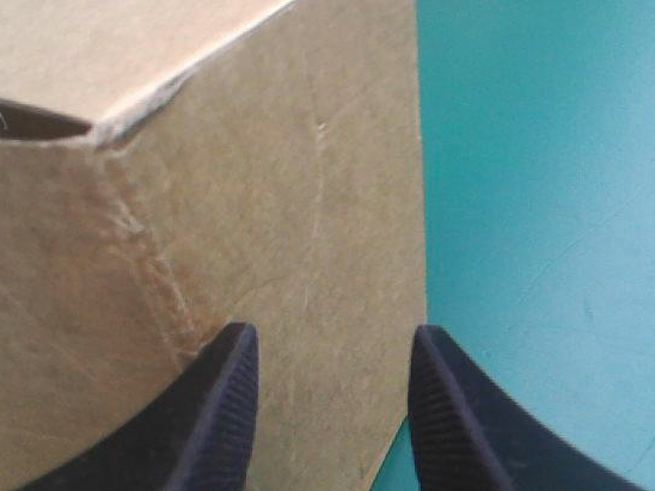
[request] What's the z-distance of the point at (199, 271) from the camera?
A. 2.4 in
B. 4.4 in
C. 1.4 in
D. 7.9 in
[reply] B
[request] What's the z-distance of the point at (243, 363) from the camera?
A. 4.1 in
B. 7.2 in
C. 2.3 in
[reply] A
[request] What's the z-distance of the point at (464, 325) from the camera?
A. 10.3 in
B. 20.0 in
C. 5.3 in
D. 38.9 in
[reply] A
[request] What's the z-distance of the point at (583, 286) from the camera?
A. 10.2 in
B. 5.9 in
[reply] A
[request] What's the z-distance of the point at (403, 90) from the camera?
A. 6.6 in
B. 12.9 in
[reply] A
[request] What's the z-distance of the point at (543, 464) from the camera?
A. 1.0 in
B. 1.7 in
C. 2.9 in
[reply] C
